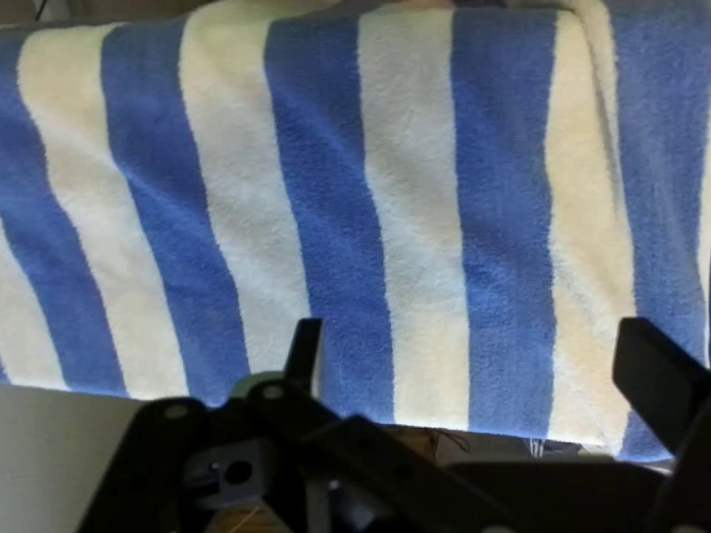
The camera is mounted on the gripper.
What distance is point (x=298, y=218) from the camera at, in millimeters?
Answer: 434 mm
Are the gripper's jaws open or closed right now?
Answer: The gripper's jaws are open, with a wide gap between them.
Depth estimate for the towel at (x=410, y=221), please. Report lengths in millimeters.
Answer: 419 mm
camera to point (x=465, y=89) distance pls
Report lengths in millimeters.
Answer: 375 mm
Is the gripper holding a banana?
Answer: No, it isn't.
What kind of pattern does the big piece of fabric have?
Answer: It has wide alternating blue and cream-white stripes.
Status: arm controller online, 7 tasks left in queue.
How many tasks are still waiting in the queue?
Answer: There are 7 tasks left in the queue.
